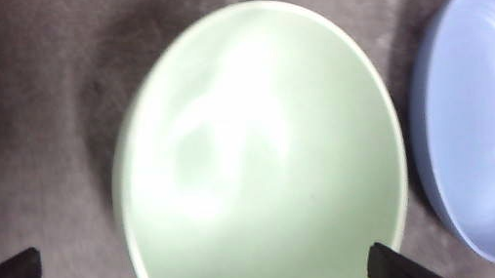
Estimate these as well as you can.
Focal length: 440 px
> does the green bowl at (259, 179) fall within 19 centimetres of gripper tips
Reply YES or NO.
YES
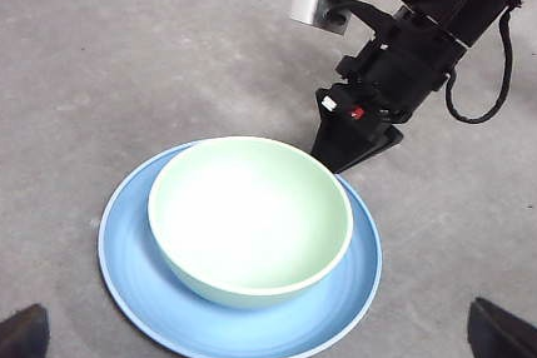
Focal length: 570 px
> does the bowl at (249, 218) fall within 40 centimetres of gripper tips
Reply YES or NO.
YES
